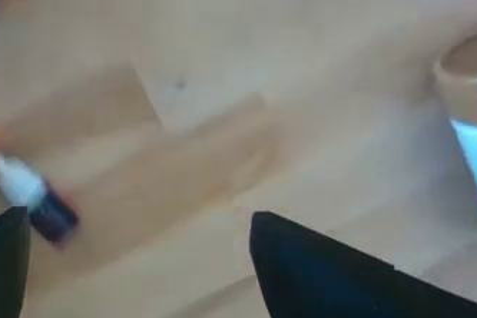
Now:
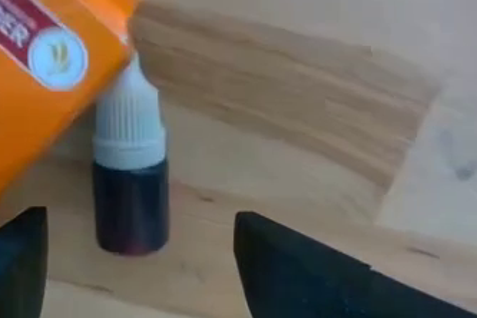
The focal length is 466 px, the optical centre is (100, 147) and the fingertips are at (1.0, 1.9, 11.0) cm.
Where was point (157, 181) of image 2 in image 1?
[50, 200]
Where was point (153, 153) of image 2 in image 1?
[40, 193]
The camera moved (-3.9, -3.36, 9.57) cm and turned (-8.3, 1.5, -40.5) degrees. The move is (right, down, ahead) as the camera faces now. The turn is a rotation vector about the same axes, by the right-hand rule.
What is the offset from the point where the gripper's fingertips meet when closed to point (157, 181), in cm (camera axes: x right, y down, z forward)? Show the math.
Same point in image 1: (50, 200)
Lens distortion: small
Corrected for the turn = (50, 200) rotated by (8.3, -1.5, 40.5) degrees = (39, 88)
Parallax in x = 39 - 157 = -118 px
Pixels from centre = 39 - 100 = -61 px
Depth = (focal length * move right - pixels from centre * move ahead) / parallax = (466 * (-3.9) - (-61) * 9.57) / (-118) = (-1817.4 - (-583.77)) / (-118) = -1233.63 / (-118) = 10.5 cm
Right of the camera = (x - centre x) * depth / focal length = (157 - 100) * 10.5 / 466 = 1.3 cm
Down from the camera = (y - centre y) * depth / focal length = (181 - 147) * 10.5 / 466 = 0.8 cm
From the fingertips = (right, down, depth) - fingertips = (1.3, 0.8, 10.5) - (1.0, 1.9, 11.0) = (0.3, -1.1, -0.5) cm
Would the fingertips close on that exact spot? maybe
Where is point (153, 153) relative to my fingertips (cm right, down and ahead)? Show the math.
Same point in image 1: (40, 193)
Lens distortion: small
Corrected for the turn = (40, 193) rotated by (8.3, -1.5, 40.5) degrees = (36, 76)
Parallax in x = 36 - 153 = -117 px
Pixels from centre = 36 - 100 = -64 px
Depth = (focal length * move right - pixels from centre * move ahead) / parallax = (466 * (-3.9) - (-64) * 9.57) / (-117) = (-1817.4 - (-612.48)) / (-117) = -1204.92 / (-117) = 10.3 cm
Right of the camera = (x - centre x) * depth / focal length = (153 - 100) * 10.3 / 466 = 1.2 cm
Down from the camera = (y - centre y) * depth / focal length = (153 - 147) * 10.3 / 466 = 0.1 cm
From the fingertips = (right, down, depth) - fingertips = (1.2, 0.1, 10.3) - (1.0, 1.9, 11.0) = (0.2, -1.8, -0.7) cm
Would the fingertips close on that exact spot? no
